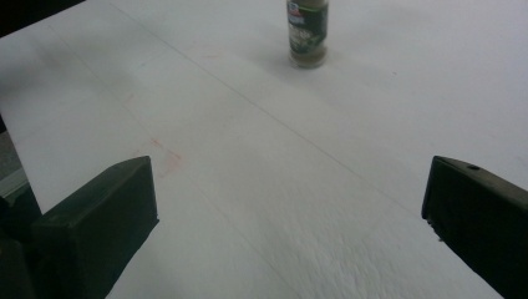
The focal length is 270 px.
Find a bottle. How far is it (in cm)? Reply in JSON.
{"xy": [306, 34], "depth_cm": 24.8}
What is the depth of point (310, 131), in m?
0.237
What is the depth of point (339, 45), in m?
0.298
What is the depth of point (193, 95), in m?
0.283
